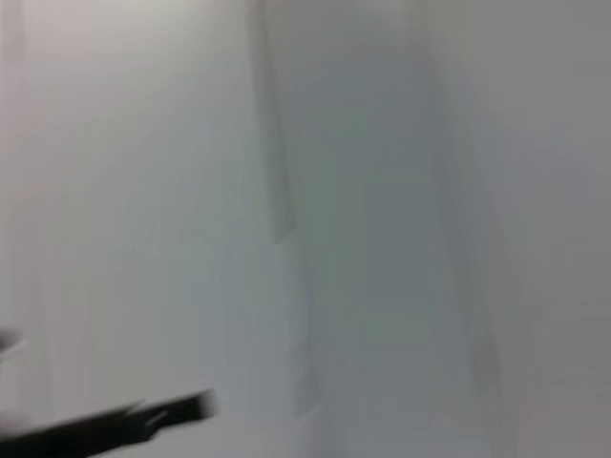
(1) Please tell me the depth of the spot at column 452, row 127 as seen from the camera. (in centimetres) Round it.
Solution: 54
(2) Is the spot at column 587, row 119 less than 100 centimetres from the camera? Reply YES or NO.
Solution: YES
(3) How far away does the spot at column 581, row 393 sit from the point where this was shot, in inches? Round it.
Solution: 19
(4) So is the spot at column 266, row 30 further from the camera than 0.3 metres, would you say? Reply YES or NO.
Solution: YES
